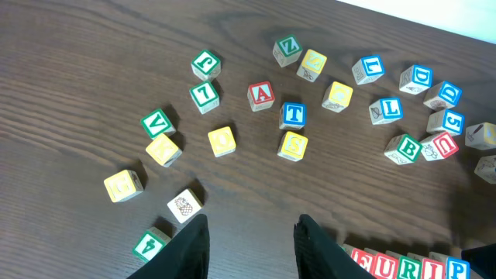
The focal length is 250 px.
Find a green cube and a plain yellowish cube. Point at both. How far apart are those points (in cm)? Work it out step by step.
Green cube: pixel (156, 122), depth ≈ 32.1 cm
Plain yellowish cube: pixel (164, 151), depth ≈ 31.4 cm
Offset in the image plane ≈ 3.9 cm
Depth offset = 32.1 − 31.4 = 0.7 cm
Distance = √(offset in the image plane² + depth offset²) = √(3.9² + 0.7²) = 4.0 cm
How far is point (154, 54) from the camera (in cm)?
37.2
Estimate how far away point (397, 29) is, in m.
0.42
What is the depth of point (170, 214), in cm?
32.8
